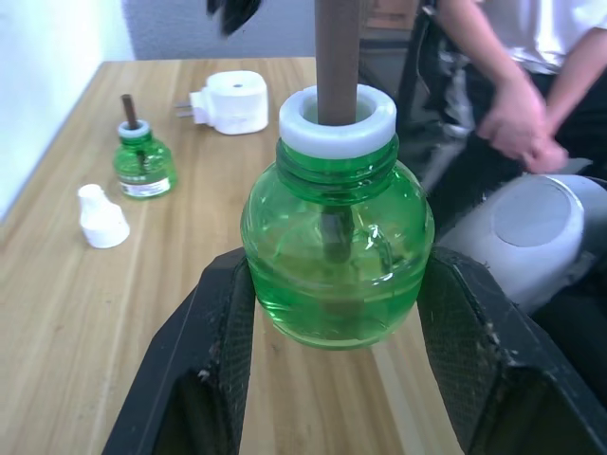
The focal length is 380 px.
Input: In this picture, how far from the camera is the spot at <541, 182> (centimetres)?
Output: It's 30.6 centimetres away.
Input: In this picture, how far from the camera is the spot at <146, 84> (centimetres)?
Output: It's 43.6 centimetres away.
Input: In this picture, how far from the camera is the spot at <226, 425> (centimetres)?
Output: It's 6.2 centimetres away.
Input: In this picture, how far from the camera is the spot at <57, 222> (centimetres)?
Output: It's 26.2 centimetres away.
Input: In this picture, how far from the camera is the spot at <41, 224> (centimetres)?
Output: It's 26.0 centimetres away.
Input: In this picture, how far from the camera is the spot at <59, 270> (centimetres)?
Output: It's 23.1 centimetres away.
